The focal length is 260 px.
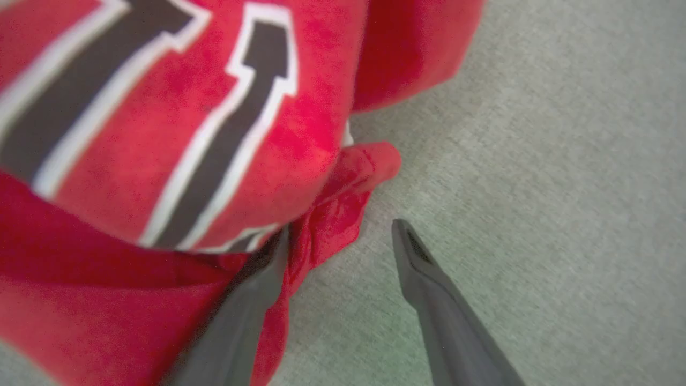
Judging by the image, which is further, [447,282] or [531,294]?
[531,294]

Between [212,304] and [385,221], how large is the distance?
0.225 ft

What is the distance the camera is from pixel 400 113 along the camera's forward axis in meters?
0.114

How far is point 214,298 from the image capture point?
0.071 metres

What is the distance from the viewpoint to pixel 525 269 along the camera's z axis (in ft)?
0.369

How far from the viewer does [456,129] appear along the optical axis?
0.116 m

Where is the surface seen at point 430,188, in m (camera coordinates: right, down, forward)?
(0.039, -0.002, 0.112)

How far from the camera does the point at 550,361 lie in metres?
0.111

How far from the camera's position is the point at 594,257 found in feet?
0.380

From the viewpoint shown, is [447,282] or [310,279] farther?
[310,279]

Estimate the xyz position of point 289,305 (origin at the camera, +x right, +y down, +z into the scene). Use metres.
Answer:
(-0.020, 0.046, 0.107)

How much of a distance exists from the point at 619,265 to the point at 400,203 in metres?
0.109

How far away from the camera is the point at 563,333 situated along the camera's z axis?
112 mm

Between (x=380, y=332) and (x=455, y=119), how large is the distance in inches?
3.78

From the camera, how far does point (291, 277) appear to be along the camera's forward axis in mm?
102

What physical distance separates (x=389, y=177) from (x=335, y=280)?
0.155 ft

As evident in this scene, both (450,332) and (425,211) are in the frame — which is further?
(425,211)

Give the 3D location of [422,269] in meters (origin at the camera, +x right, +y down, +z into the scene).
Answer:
(0.024, 0.023, 0.078)

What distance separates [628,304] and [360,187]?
0.139 metres

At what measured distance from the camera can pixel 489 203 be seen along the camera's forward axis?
0.373ft

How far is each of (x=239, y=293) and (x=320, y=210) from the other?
4.0 cm
